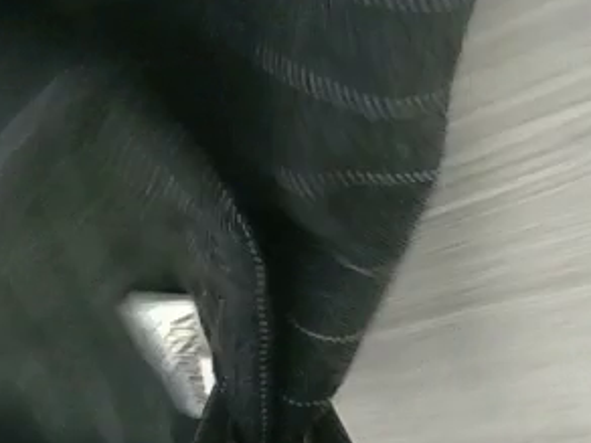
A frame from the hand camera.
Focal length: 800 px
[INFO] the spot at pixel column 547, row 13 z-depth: 17.4 centimeters
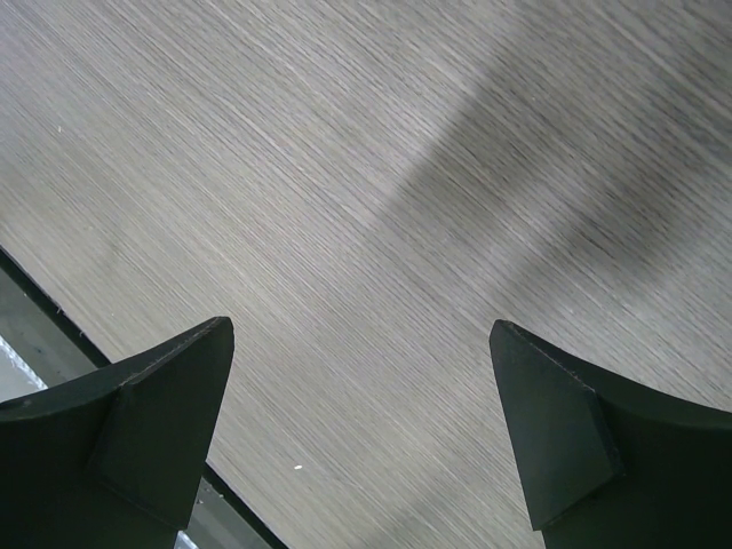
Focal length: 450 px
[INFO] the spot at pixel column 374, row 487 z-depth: 28.9 centimeters
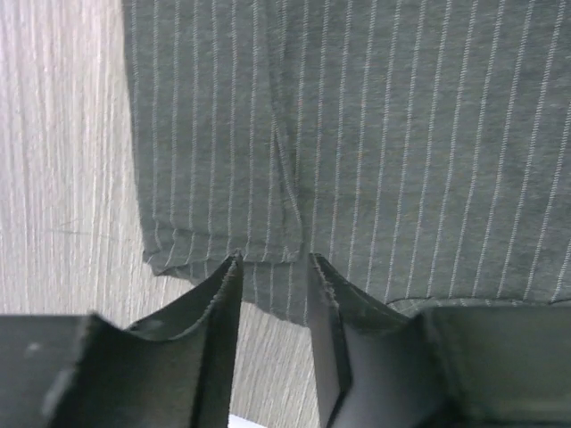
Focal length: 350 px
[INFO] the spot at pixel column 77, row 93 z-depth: 22.3 centimeters
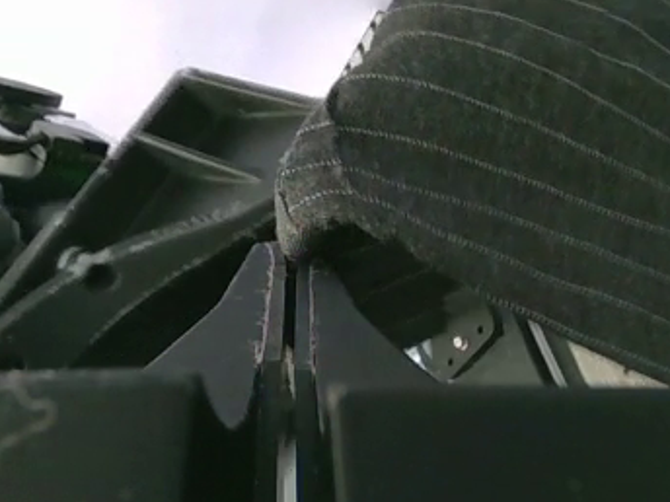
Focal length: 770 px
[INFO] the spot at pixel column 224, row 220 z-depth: 18.3 centimeters
